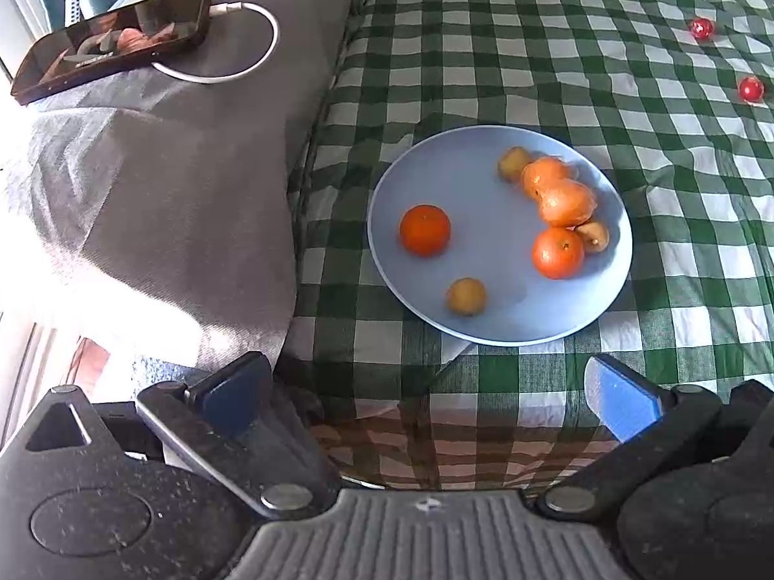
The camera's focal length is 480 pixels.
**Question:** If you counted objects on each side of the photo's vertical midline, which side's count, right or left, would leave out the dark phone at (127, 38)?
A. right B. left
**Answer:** A

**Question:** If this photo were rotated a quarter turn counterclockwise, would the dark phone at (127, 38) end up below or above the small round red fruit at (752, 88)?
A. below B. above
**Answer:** A

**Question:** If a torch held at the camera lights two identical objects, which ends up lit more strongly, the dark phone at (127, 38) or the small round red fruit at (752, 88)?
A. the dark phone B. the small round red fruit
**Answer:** A

